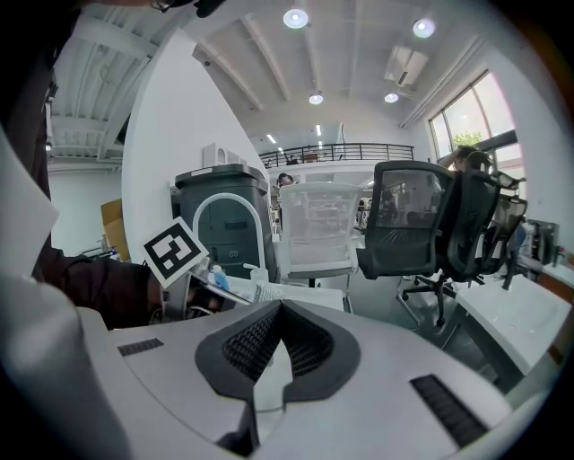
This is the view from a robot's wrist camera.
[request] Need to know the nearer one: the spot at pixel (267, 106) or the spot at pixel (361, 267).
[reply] the spot at pixel (361, 267)
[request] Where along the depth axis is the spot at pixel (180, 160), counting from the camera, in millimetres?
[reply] 1409 millimetres
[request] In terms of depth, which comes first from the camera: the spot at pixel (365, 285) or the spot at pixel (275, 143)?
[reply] the spot at pixel (365, 285)
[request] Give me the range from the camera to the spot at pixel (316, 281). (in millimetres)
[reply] 1084 millimetres
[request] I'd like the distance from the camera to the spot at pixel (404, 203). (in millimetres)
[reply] 542 millimetres
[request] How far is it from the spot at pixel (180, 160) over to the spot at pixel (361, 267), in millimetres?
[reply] 2266 millimetres
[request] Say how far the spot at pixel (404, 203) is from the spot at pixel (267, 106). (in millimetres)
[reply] 6341 millimetres
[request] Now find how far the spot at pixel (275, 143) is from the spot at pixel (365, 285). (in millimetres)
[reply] 6144 millimetres
